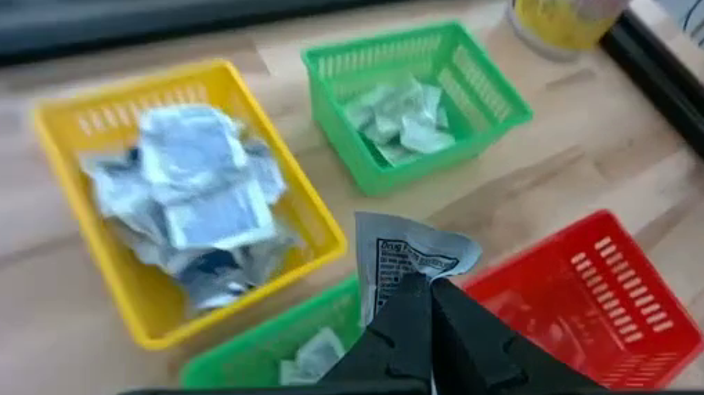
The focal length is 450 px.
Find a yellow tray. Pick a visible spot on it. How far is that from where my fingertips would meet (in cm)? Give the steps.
Where the fingertips would meet: pixel (434, 297), depth ≈ 11.0 cm
Yellow tray: pixel (86, 123), depth ≈ 26.0 cm
Forward = object depth − fingertip depth = 26.0 − 11.0 = 15.0 cm
Right of the fingertips ≈ -19.0 cm
Down from the fingertips ≈ -7.5 cm
Total distance = √(forward² + right² + down²) = √(15.0² + (-19.0)² + (-7.5)²) = 25.3 cm
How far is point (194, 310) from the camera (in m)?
0.241
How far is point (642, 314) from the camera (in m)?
0.332
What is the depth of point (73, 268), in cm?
26.3
